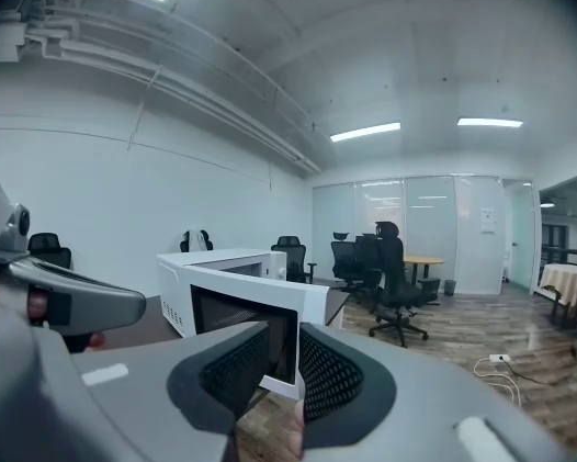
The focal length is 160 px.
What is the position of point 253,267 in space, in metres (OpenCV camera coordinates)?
(-0.141, 0.147, 0.656)

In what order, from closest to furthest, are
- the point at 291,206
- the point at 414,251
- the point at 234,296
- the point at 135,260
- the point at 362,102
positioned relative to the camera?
the point at 234,296 → the point at 135,260 → the point at 362,102 → the point at 414,251 → the point at 291,206

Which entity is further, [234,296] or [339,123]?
[339,123]

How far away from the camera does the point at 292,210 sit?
3912 millimetres

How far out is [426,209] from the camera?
2.826 m

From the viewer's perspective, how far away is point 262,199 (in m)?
3.123

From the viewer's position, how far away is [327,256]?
13.035 feet

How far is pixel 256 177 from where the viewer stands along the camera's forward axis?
3.005 metres

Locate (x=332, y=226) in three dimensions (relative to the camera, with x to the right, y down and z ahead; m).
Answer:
(1.074, -0.113, 3.948)

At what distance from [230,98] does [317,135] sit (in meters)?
2.147

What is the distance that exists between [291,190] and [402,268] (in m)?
3.082

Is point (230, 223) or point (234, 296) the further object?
point (230, 223)

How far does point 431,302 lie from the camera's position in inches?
84.04

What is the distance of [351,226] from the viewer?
3.701m

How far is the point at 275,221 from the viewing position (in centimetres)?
342.8

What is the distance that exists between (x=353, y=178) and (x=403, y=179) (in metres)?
1.097

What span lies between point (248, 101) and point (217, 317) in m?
3.378

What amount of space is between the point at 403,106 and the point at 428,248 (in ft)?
9.172

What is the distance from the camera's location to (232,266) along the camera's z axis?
0.510m

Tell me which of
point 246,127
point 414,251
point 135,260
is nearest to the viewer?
point 135,260

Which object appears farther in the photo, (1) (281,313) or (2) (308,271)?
(2) (308,271)

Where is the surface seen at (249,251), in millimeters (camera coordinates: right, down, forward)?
(-172, 91, 718)

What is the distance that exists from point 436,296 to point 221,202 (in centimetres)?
293.8
